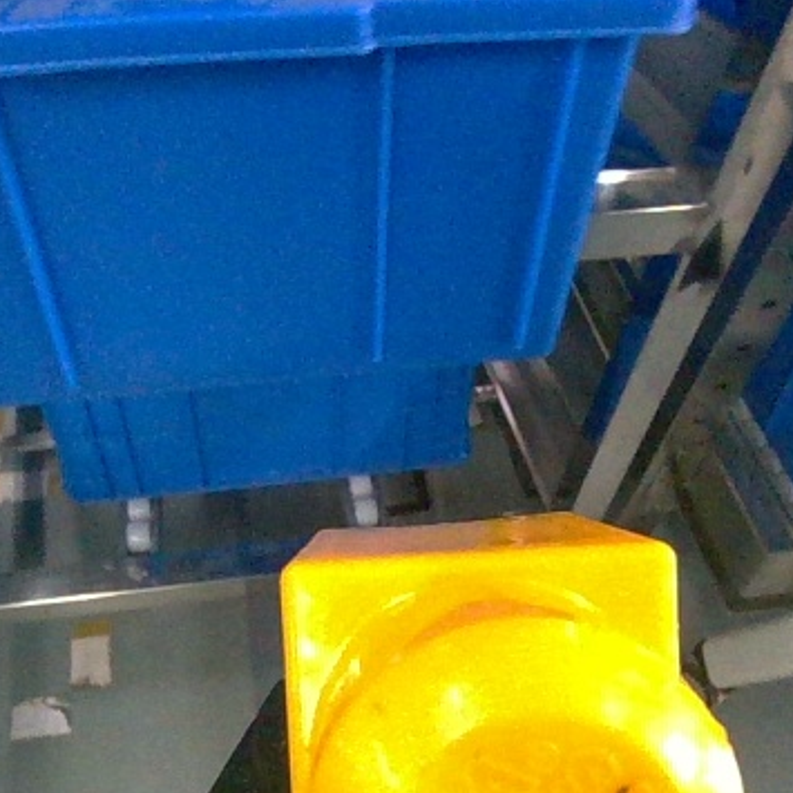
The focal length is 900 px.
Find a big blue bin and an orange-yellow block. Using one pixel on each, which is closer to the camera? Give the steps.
Big blue bin: pixel (173, 179), depth ≈ 32.7 cm
Orange-yellow block: pixel (510, 782), depth ≈ 6.1 cm
Comparison: 6.1 < 32.7
Closer: orange-yellow block
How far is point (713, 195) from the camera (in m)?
0.545
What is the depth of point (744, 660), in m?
0.946
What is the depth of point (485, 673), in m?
0.063
